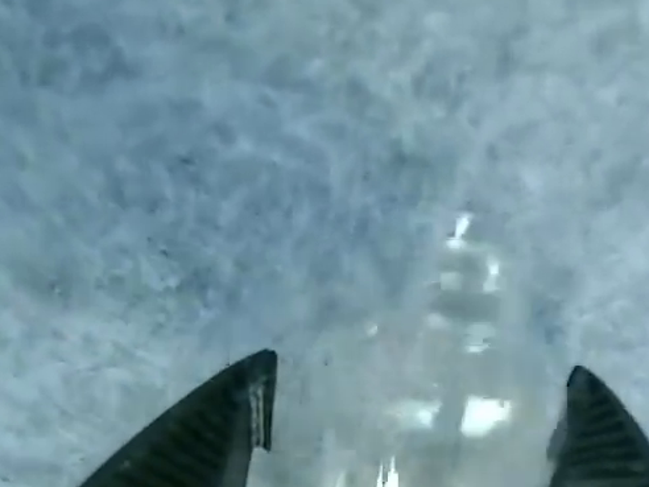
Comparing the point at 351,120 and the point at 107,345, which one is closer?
the point at 351,120

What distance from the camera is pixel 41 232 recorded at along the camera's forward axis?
4.53 inches

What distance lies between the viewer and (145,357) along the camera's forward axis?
4.93 inches

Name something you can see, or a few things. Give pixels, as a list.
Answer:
- transparent bottle (446, 471)

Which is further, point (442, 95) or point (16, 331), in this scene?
point (16, 331)

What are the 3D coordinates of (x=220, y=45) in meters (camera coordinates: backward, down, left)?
(-0.100, -0.033, 0.017)

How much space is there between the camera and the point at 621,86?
98 millimetres

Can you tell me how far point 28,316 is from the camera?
0.123 metres

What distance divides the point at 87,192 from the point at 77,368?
0.135 feet

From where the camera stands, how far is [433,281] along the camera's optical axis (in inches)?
4.49

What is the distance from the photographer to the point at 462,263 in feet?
0.368

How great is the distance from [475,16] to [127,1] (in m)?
0.056

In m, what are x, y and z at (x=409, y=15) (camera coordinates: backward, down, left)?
(-0.096, -0.036, -0.014)

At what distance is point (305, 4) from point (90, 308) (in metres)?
0.072

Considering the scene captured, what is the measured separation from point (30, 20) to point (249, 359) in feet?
0.234

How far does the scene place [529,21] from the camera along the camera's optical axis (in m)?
0.095

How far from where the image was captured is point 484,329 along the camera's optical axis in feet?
0.385
